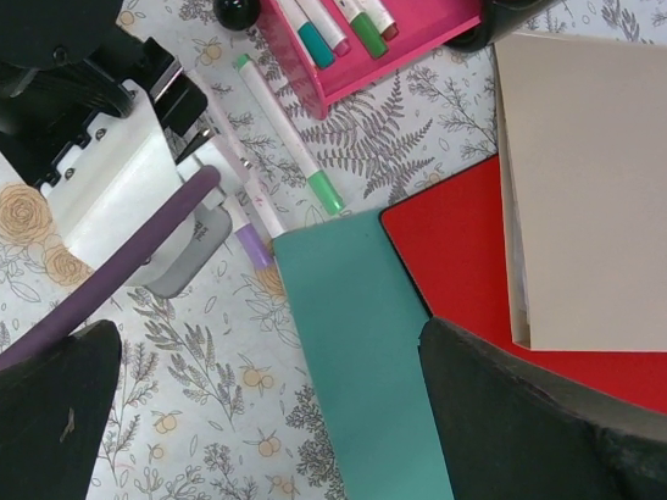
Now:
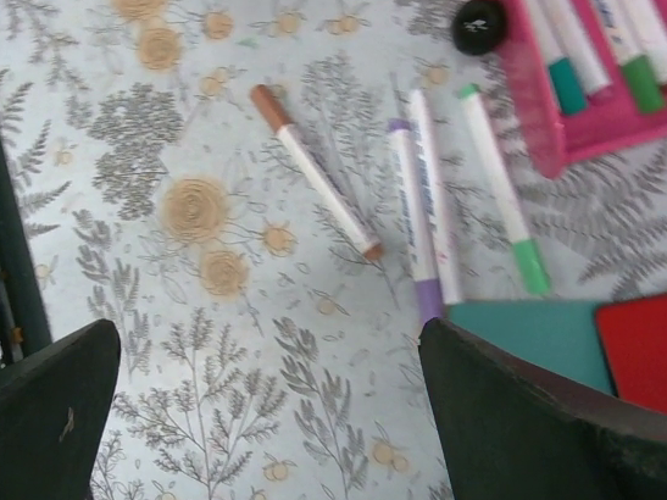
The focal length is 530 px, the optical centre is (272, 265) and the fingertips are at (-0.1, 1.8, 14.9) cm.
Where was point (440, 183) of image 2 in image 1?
[239, 142]
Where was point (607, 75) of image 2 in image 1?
[342, 31]
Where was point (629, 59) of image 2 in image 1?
[354, 17]
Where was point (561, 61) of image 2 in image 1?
[305, 25]
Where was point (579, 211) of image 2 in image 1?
[350, 142]
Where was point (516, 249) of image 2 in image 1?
[311, 182]
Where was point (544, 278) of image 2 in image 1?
[338, 200]
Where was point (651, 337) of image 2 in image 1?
[421, 225]
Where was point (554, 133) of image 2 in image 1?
[316, 83]
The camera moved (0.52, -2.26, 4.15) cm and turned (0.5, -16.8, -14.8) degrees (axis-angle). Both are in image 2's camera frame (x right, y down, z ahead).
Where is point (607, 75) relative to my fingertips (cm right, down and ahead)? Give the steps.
In image 1: (342, 31)
Lens distortion: small, but the point shifts too little to triangulate reliably
Depth by eye ~ 28.3 cm
Right of the camera ~ 18.2 cm
Down from the camera ~ -10.3 cm
Offset = (right, down, depth) - fingertips = (18.2, -10.3, 28.3) - (-0.1, 1.8, 14.9) = (18.3, -12.1, 13.4) cm
Would the fingertips close on that exact spot? no
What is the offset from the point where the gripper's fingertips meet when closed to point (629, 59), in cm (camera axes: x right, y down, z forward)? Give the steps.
In image 1: (354, 17)
Lens distortion: too large to triangulate
Depth by eye ~ 27.6 cm
Right of the camera ~ 18.9 cm
Down from the camera ~ -10.9 cm
Offset = (right, down, depth) - fingertips = (18.9, -10.9, 27.6) - (-0.1, 1.8, 14.9) = (19.0, -12.7, 12.7) cm
Would the fingertips close on that exact spot? no
